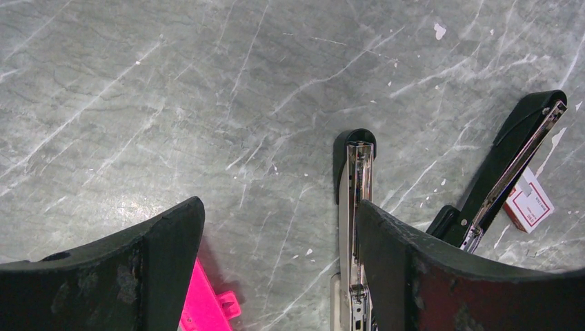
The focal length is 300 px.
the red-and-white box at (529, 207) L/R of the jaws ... Right.
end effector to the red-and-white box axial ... 3 inches.
